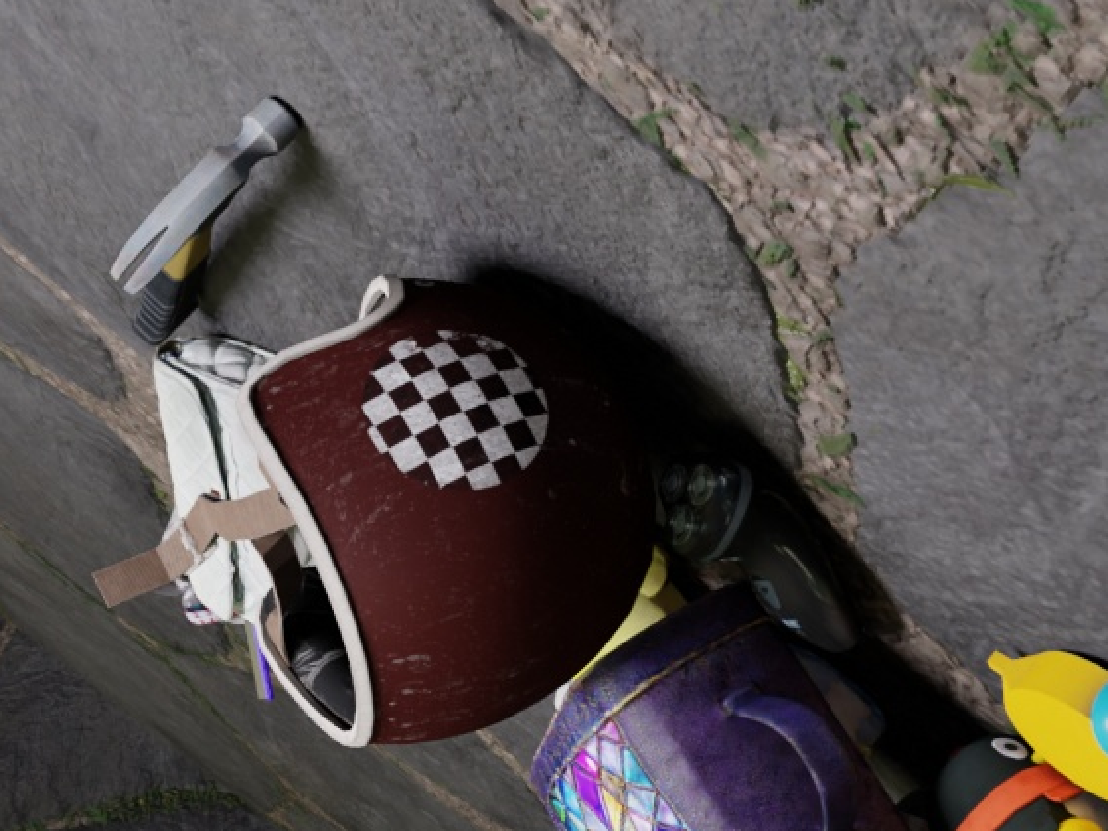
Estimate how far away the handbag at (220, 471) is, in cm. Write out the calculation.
Edge pixels: (213, 335), (213, 624)
Actual size across the view ≈ 20.2 cm
Size in pixels = 624 − 335 = 289 px
Focal length ≈ 1810 px
Depth = focal length × actual size ÷ size in pixels = 1810 × 20.2 ÷ 289 = 126.5 cm
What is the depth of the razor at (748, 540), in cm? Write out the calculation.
Edge pixels: (658, 494), (858, 627)
Actual size across the view ≈ 12.3 cm
Size in pixels = √((858 − 658)² + (627 − 494)²) = 240 px
Depth = focal length × actual size ÷ size in pixels = 1810 × 12.3 ÷ 240 = 92.8 cm
